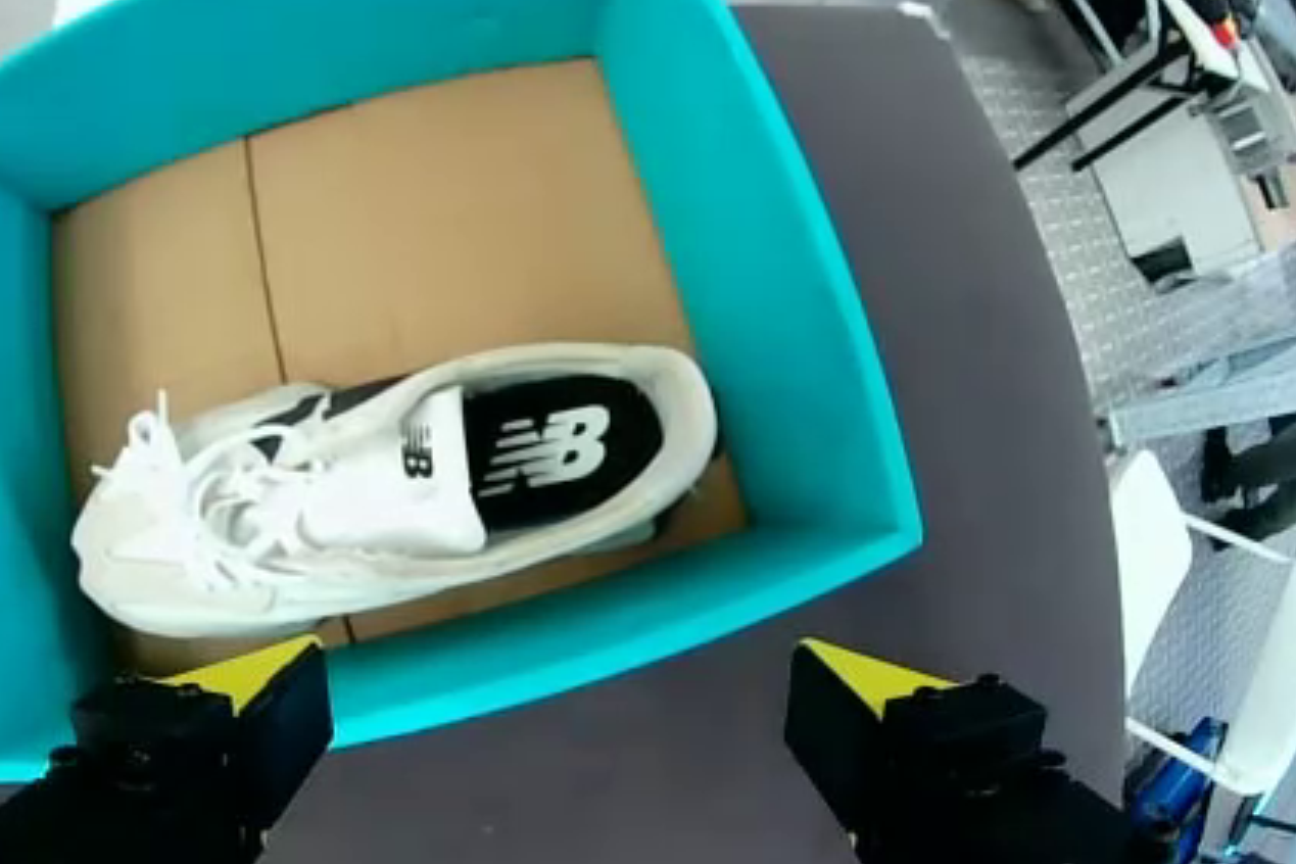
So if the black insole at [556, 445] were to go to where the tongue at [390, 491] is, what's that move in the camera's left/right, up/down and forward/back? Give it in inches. 2 inches to the left, 0 inches down and 3 inches back
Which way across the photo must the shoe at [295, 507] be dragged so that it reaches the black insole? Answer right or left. right
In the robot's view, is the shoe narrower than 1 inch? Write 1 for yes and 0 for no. 0
